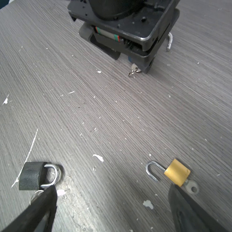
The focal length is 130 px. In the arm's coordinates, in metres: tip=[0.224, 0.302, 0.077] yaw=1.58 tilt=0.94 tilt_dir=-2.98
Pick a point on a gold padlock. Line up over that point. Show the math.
Gold padlock: pixel (177, 172)
Going straight down, the gripper lands at: (123, 189)
Error right in the image ≈ 0.059 m
Error up in the image ≈ 0.014 m
Image right, in the arm's axes = (cos(yaw), sin(yaw)) = (cos(1.58), sin(1.58)) = (-0.009, 1.000)
Image up, in the arm's axes = (-sin(yaw), cos(yaw)) = (-1.000, -0.009)
Move = error right * image right + error up * image up = 0.059 * (-0.009, 1.000) + 0.014 * (-1.000, -0.009) = (-0.015, 0.059) m
Goal = tip + move = (0.224, 0.302) + (-0.015, 0.059) = (0.209, 0.361) m
Length of the move = sqrt((-0.015)^2 + 0.059^2) = 0.061 m
Lined up to begin with (within 0.02 m)? 0.061 >= 0.02, so no
